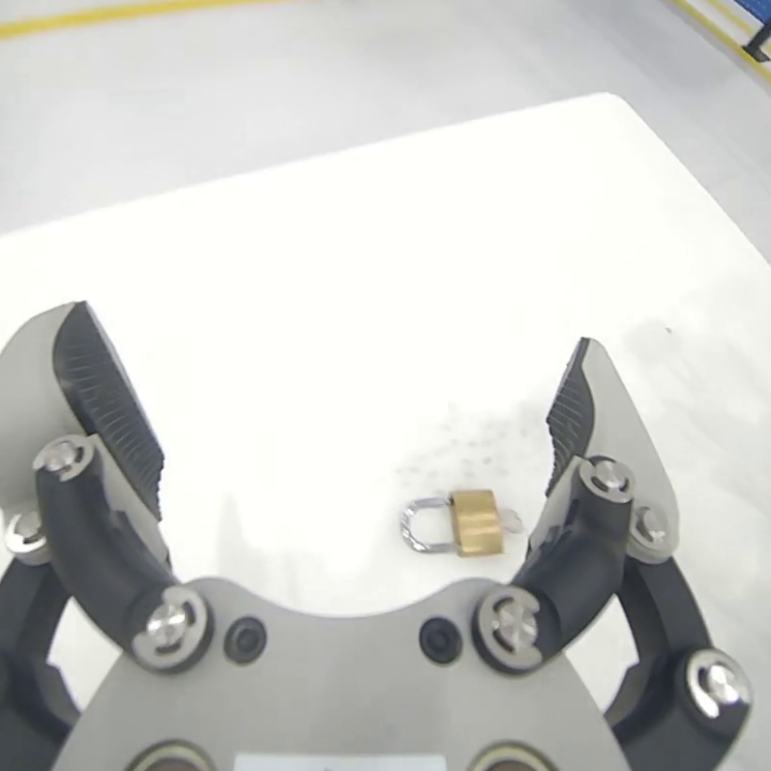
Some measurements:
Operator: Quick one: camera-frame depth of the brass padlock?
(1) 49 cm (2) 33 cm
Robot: (2)
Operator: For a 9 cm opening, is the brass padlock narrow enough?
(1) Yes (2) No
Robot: (1)
